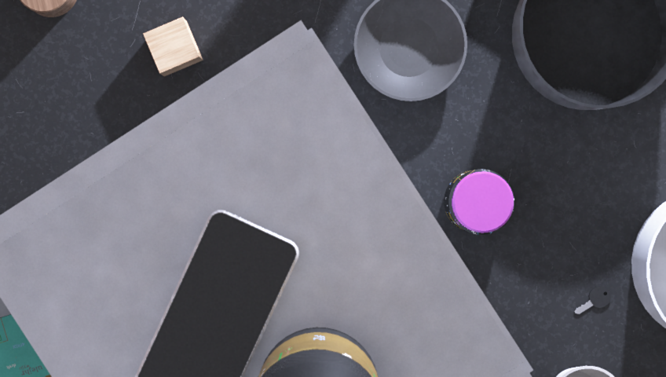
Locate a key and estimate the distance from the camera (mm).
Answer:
[595, 299], 1702 mm

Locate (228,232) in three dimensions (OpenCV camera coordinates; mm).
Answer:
(-75, 32, 1137)

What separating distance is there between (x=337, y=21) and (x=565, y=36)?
0.813ft

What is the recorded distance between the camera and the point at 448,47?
5.554ft

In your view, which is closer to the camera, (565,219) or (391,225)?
(391,225)

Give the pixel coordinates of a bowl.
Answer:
[410,47]

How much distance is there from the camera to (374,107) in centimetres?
170.5

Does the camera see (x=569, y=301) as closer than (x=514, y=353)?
No

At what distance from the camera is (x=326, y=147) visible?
45.07 inches

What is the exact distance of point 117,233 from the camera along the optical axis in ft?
3.756

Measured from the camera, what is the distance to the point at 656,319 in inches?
65.92

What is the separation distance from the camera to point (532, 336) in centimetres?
170.5

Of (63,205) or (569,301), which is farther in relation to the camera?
(569,301)

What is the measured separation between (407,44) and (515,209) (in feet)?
0.701

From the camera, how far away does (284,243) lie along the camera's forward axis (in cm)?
113.7

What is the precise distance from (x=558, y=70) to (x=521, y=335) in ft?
0.952

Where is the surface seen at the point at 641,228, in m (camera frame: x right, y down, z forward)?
(0.334, 0.044, 1.702)

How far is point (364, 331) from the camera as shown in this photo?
114.5 centimetres

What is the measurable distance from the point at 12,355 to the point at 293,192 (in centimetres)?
28.2
